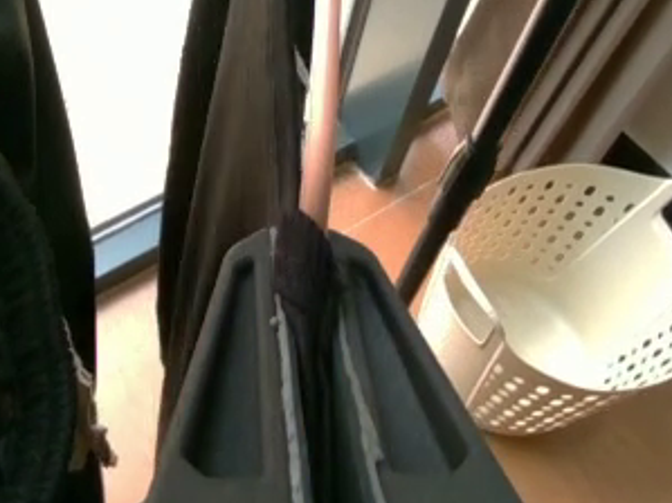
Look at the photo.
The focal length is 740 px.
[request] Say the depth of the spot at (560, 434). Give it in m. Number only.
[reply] 1.3
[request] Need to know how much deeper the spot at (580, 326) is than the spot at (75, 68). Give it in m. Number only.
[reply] 0.3
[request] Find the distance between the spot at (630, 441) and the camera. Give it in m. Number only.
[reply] 1.3
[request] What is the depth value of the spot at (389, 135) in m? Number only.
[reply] 1.4
